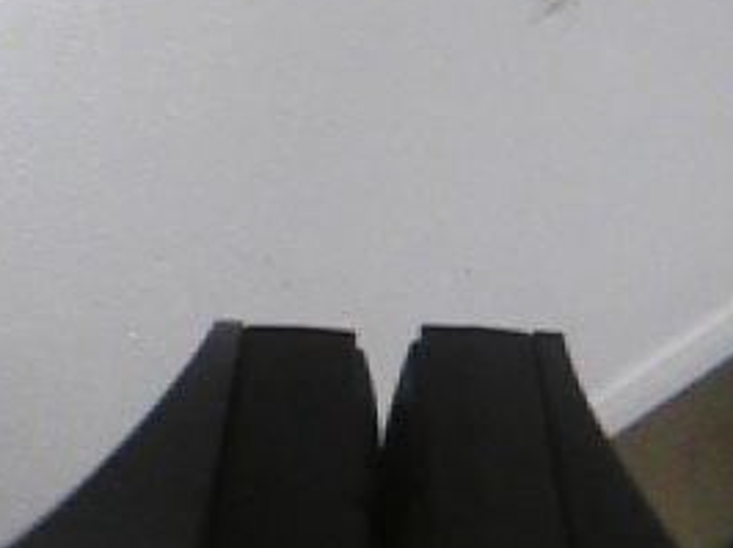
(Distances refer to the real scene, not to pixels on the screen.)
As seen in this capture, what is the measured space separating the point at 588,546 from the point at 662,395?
0.239 metres

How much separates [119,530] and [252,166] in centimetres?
25.6

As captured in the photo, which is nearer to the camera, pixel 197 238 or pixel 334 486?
pixel 334 486

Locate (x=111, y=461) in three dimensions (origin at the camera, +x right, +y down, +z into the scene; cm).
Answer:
(-1.8, 1.3, 9.6)

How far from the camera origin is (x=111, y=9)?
1.152 feet

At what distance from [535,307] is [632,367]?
27mm

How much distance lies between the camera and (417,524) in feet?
0.302

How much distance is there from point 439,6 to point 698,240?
3.49 inches

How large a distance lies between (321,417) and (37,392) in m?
0.238

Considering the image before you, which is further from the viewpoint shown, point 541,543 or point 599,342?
point 599,342

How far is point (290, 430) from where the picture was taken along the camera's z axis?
0.334ft

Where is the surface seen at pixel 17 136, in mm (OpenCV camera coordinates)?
(-89, -35, 344)

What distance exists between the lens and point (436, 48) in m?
0.344

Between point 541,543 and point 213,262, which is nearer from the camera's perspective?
point 541,543

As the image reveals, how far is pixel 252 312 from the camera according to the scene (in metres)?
0.332

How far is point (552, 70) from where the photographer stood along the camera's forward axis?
34.1cm

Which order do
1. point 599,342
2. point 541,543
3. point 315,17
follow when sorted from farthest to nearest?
point 315,17, point 599,342, point 541,543

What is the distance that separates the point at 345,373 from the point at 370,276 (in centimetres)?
22.2

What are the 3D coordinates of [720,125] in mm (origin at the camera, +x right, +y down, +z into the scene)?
(89, -37, 336)

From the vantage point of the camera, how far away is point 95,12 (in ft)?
1.152

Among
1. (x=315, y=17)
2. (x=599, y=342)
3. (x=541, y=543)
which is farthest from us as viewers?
(x=315, y=17)

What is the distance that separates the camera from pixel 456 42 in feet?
1.128

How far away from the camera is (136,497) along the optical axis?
0.091 m
